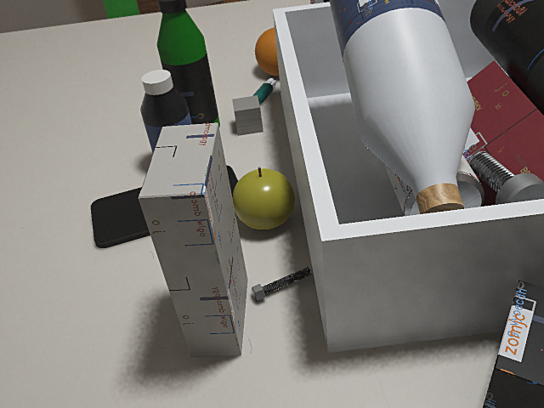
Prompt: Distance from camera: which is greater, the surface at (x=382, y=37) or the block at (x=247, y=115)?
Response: The block at (x=247, y=115).

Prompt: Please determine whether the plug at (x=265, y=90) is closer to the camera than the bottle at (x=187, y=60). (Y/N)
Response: N.

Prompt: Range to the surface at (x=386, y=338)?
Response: 0.412 m.

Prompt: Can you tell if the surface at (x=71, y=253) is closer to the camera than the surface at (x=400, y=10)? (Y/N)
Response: N.

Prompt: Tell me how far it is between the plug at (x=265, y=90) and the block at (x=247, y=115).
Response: 0.087 m.

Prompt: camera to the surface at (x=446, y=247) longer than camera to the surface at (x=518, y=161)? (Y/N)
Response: N.

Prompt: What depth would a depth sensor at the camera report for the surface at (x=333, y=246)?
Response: 0.345 m.

